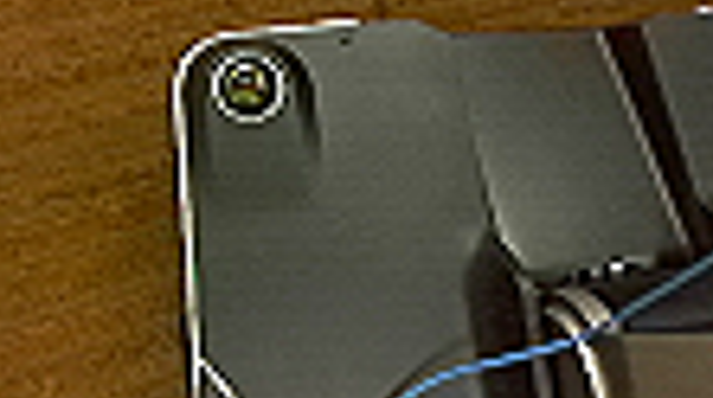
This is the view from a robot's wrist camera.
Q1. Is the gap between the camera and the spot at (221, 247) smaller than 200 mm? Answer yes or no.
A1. no

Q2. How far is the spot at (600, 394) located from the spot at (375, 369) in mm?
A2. 150 mm

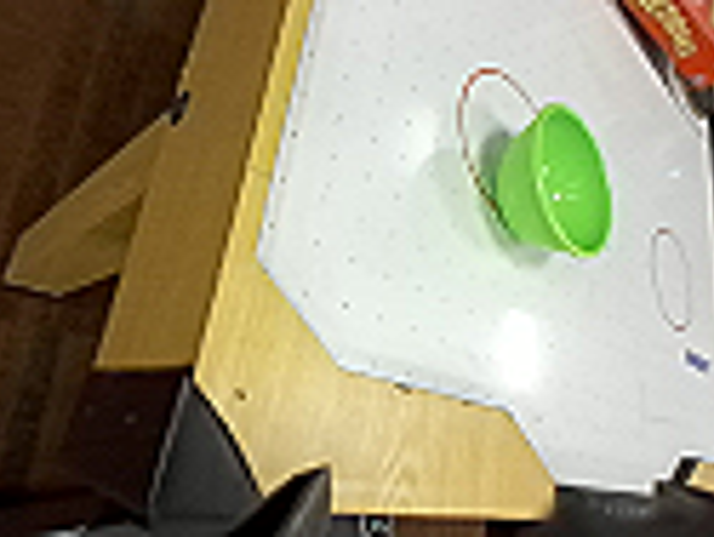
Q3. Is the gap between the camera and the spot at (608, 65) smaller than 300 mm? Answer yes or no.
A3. no

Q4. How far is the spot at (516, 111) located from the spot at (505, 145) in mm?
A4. 44 mm

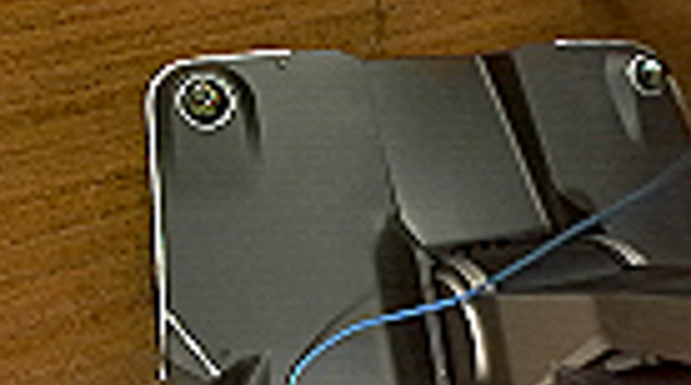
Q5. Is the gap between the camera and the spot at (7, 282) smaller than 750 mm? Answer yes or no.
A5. yes

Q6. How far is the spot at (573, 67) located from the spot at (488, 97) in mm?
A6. 112 mm

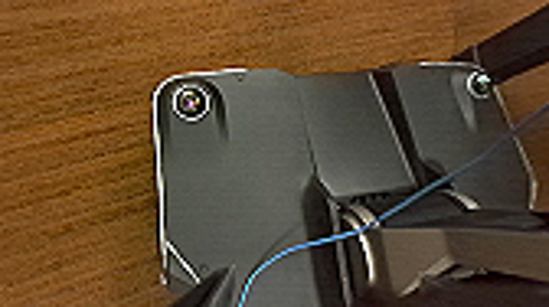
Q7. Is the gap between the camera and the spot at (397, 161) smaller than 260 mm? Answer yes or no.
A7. no

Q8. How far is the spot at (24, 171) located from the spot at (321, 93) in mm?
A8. 626 mm

